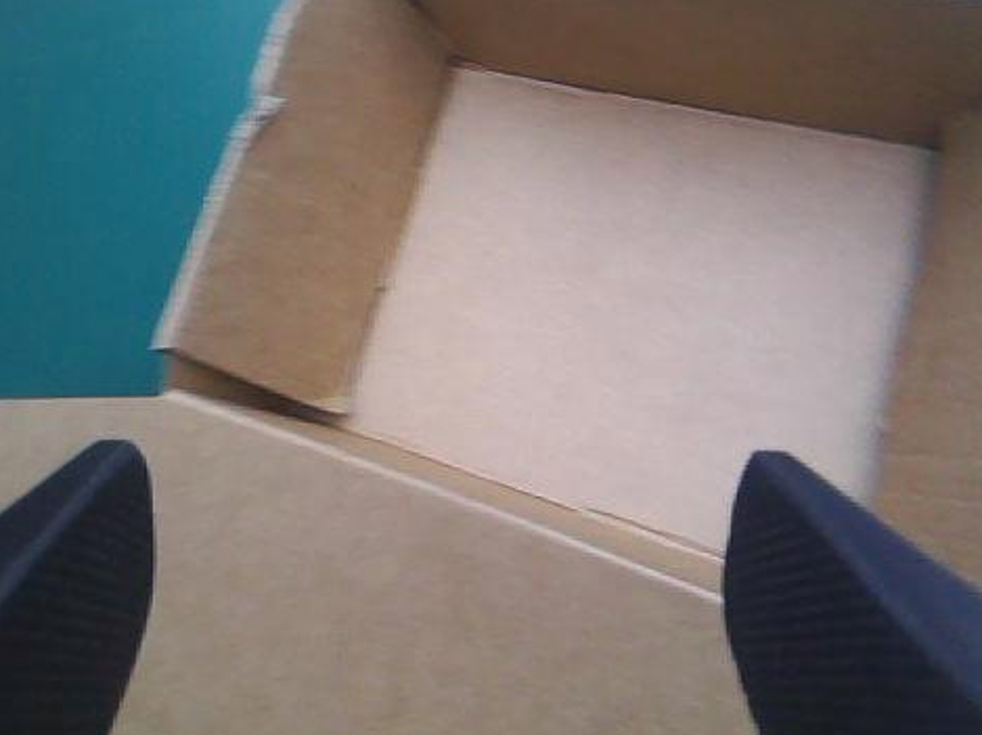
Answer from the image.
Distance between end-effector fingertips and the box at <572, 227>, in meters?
0.327 m
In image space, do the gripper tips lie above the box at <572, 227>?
no
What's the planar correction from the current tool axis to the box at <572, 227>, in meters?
right: 0.059 m, down: 0.075 m
